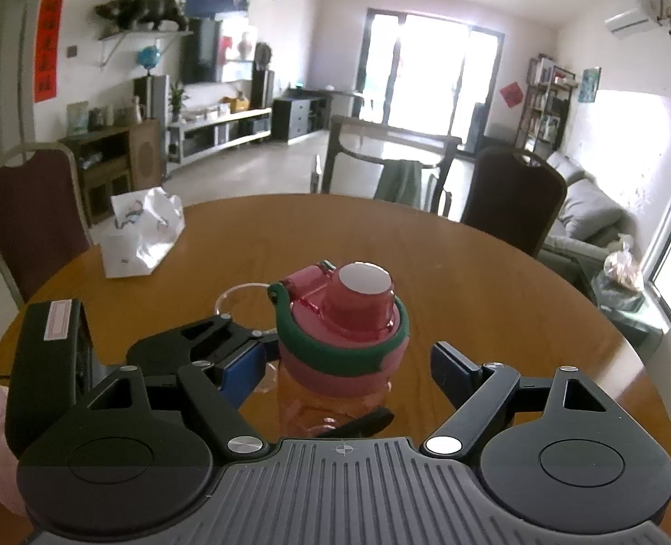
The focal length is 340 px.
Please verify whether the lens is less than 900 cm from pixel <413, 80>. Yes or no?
Yes
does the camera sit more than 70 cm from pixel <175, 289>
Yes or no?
No
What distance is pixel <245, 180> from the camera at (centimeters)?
273.4 cm
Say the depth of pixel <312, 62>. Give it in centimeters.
421.5 cm
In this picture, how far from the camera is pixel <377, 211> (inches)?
26.9 in
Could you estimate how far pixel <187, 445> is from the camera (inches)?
2.2 in
